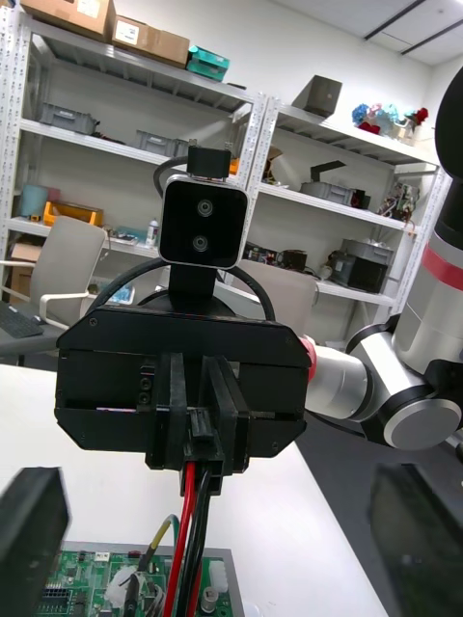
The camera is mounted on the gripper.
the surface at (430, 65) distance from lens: 2.8m.
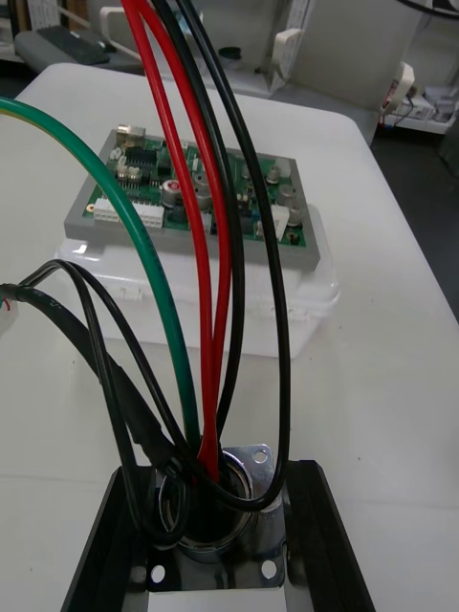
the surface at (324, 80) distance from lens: 1.7m.
